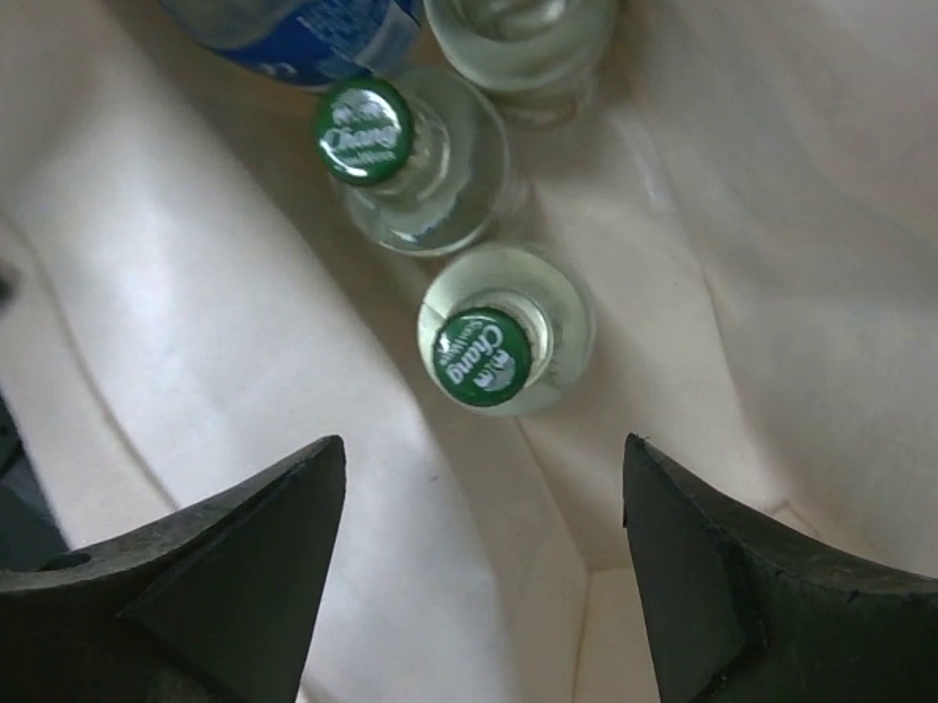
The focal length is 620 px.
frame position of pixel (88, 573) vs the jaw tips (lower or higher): lower
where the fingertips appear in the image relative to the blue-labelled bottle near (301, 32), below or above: below
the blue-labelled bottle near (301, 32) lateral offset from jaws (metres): 0.05 left
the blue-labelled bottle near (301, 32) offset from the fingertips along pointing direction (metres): 0.10
